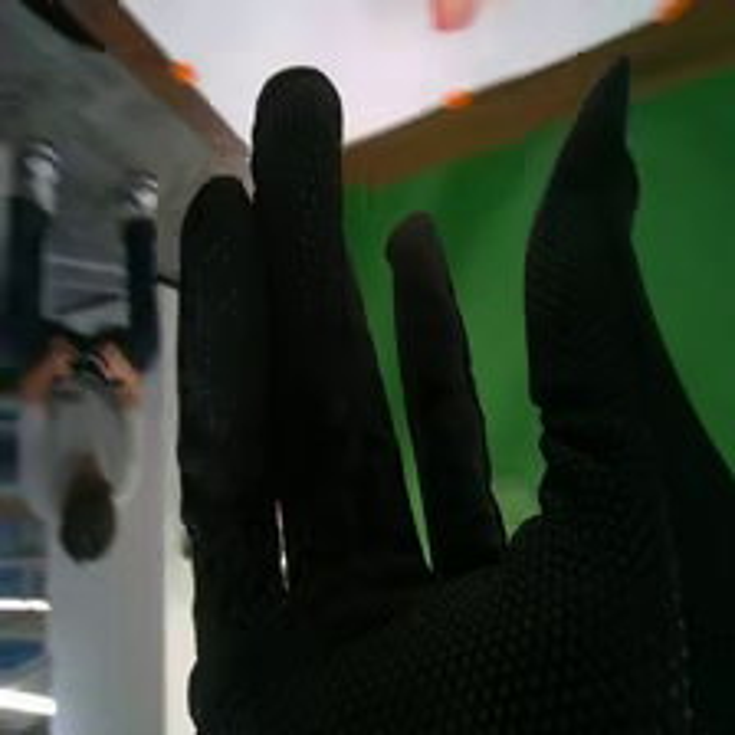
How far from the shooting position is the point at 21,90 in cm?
133.6

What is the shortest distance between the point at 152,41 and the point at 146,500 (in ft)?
9.328

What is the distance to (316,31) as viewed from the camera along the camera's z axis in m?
0.221

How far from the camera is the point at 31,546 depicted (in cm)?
321.0

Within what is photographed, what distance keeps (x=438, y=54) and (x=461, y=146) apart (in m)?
0.083

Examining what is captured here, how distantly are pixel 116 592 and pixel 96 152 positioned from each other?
1.800m

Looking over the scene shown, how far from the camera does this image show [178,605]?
2.604m

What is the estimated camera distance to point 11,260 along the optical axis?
1.520m

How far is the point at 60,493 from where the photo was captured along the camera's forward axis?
62.40 inches

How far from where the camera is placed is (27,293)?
1.541m

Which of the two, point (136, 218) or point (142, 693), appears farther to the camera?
point (142, 693)

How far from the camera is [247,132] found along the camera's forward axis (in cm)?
28.2

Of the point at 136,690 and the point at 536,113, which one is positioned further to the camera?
the point at 136,690

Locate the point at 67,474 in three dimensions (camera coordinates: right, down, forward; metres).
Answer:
(-1.328, 0.268, 1.606)

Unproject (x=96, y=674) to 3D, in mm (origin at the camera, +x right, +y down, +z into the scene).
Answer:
(-1900, 1205, 2544)

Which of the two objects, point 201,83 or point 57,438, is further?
point 57,438

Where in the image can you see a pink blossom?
[454,14]

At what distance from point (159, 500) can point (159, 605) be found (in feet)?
1.300
